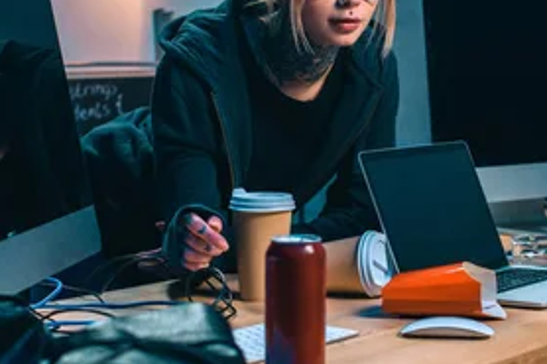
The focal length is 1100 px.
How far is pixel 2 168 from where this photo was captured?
1.35 metres

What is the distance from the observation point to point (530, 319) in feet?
4.79

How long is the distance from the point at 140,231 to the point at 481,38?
723mm

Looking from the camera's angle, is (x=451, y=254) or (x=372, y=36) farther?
(x=372, y=36)

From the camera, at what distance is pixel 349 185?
7.27ft

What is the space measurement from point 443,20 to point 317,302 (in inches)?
38.3

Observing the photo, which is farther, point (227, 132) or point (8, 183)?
point (227, 132)

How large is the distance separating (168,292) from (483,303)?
48 centimetres

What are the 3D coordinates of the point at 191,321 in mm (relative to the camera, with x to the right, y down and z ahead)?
(-76, 130, 1027)

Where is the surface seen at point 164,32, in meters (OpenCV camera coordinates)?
(-0.21, -0.28, 2.09)

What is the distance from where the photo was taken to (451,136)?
1.99 m

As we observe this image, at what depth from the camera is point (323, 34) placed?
202 cm

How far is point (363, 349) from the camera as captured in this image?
1.31m

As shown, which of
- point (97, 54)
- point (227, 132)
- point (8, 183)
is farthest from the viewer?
point (97, 54)

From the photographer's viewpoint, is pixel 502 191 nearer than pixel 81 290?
No

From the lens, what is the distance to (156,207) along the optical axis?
81.1 inches

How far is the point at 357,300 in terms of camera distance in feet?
5.24

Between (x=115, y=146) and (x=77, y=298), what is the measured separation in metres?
0.53

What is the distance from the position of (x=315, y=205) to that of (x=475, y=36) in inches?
53.7

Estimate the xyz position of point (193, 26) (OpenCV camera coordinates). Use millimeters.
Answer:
(-148, -289, 2050)

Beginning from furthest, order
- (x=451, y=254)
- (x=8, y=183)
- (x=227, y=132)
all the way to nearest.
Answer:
(x=227, y=132) → (x=451, y=254) → (x=8, y=183)

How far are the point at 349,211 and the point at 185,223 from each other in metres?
0.62

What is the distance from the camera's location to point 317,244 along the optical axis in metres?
1.12
